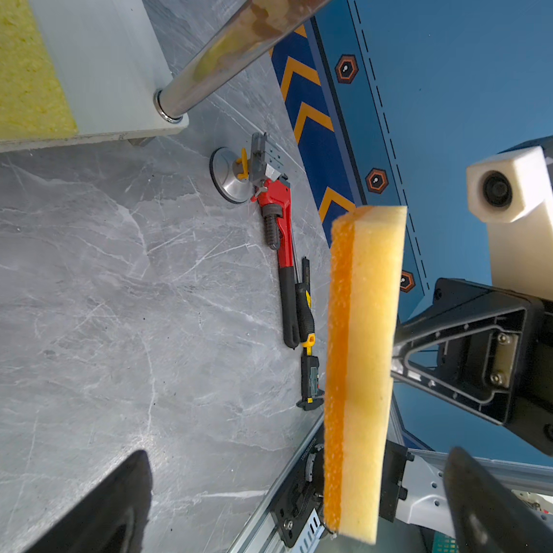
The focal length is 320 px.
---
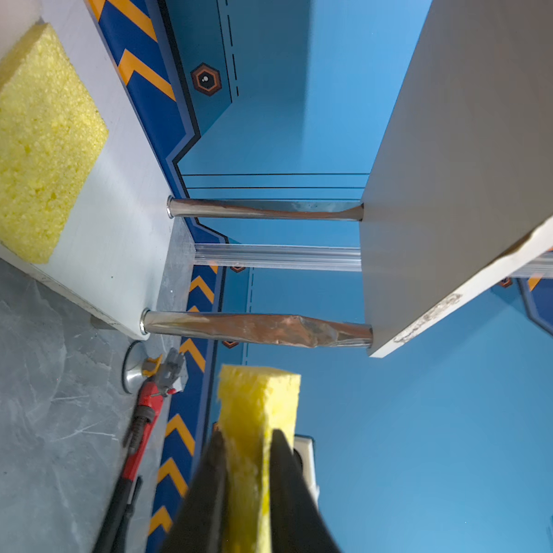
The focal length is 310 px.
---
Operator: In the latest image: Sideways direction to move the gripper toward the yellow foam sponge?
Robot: Left.
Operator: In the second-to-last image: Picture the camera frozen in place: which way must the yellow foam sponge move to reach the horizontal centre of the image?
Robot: Left.
